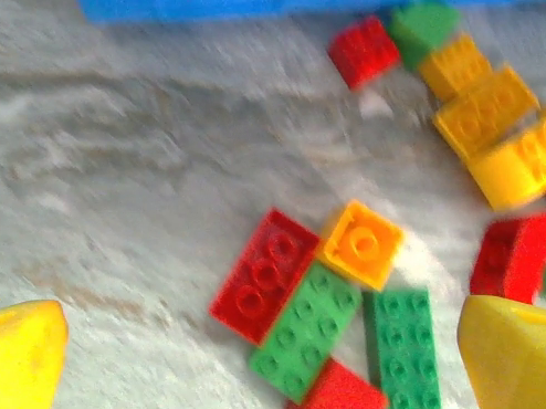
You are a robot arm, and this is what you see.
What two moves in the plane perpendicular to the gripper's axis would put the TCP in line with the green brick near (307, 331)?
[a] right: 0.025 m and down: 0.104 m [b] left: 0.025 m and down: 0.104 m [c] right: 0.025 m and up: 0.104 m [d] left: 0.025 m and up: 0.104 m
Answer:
[a] right: 0.025 m and down: 0.104 m
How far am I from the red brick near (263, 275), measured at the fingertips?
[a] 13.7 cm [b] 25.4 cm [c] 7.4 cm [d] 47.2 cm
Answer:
[a] 13.7 cm
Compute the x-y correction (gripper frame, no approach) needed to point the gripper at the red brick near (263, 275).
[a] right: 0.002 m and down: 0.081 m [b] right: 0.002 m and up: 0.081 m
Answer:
[a] right: 0.002 m and down: 0.081 m
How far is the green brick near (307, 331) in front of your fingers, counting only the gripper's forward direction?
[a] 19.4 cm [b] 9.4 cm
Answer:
[b] 9.4 cm
